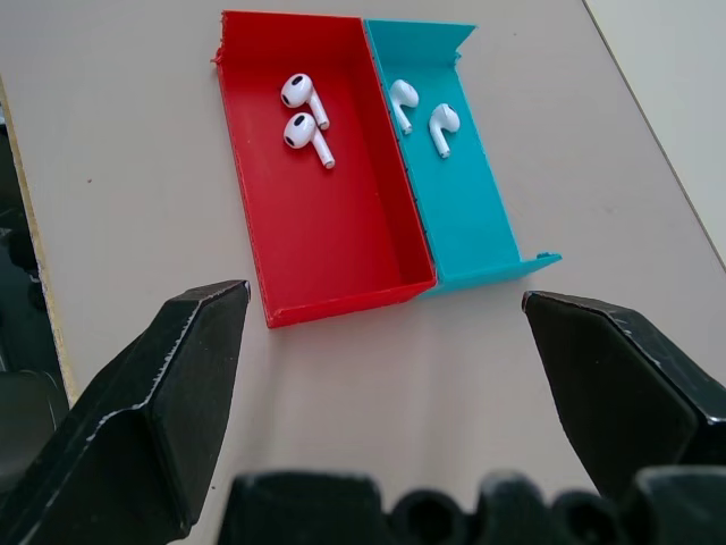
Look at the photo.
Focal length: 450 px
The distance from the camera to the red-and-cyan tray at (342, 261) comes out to 8.7 inches.
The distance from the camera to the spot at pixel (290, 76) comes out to 9.6 inches.
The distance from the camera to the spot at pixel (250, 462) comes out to 7.2 inches.
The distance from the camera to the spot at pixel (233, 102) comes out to 9.1 inches.
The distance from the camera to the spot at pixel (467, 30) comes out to 10.4 inches.
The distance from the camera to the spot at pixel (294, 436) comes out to 7.5 inches.
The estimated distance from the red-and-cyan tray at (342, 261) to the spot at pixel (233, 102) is 4.0 inches.
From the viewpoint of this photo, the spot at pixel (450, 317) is 9.1 inches away.
